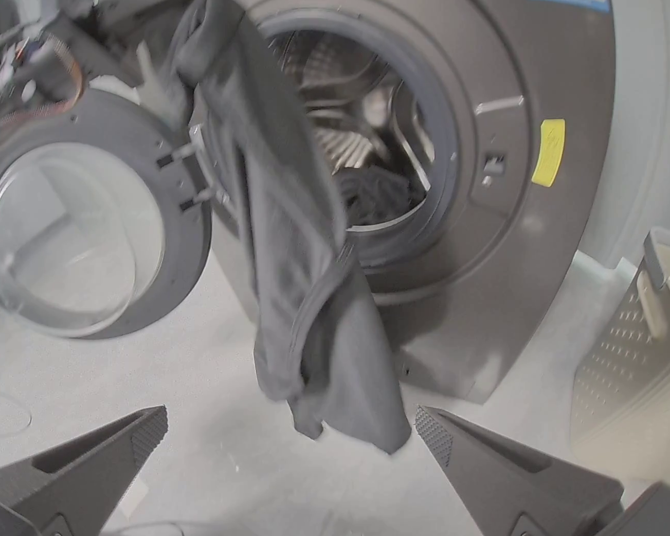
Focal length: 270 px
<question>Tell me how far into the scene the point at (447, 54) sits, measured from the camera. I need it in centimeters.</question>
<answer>Roughly 17.9 cm.</answer>
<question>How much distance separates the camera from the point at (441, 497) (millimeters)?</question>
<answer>Roughly 366 mm.</answer>
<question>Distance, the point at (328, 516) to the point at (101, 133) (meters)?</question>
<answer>Roughly 0.707 m.</answer>
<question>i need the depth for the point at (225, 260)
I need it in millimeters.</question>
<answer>Roughly 538 mm.</answer>
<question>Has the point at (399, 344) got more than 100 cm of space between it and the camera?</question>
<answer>Nope.</answer>
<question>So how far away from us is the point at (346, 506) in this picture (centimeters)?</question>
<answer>Roughly 37.3 cm.</answer>
